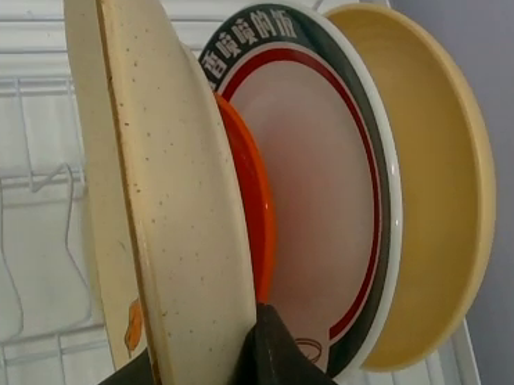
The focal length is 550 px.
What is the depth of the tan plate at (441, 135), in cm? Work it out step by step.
True size ~ 15.0 cm
Opposite edges: (402, 16), (436, 345)
Size in the image = sqrt((436 - 402)**2 + (345 - 16)**2) = 331 px
Distance from the camera = focal length * true size / size in the image = 550 * 15.0 / 331 = 24.9 cm
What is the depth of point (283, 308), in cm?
29.3
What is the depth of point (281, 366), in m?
0.098
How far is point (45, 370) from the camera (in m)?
0.339
